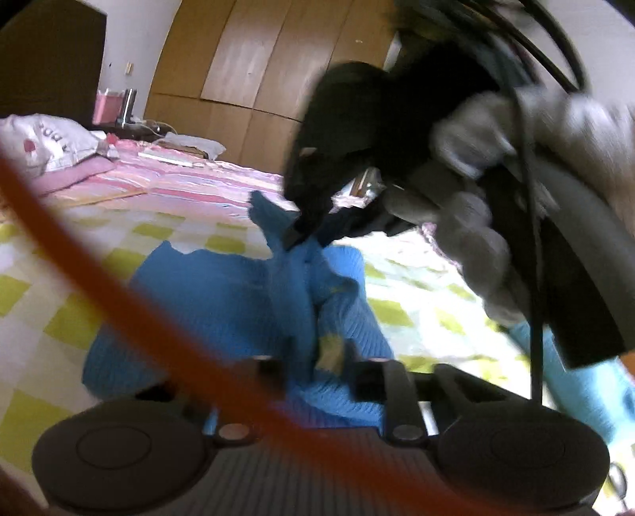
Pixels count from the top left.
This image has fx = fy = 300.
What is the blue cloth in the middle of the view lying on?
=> It is lying on the bed, on the yellow and white checked cover.
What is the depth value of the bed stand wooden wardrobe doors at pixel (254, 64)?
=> Approx. 168.5 centimeters.
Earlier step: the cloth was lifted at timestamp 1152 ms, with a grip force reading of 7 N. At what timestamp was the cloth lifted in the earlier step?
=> 1152 ms
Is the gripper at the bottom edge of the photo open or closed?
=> It is open, with a gap between its two jaws.
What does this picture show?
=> A wrist-camera view of a gripper and a gloved hand holding a black device over a blue cloth on a bed with a yellow and white checked cover, with wooden panels behind.
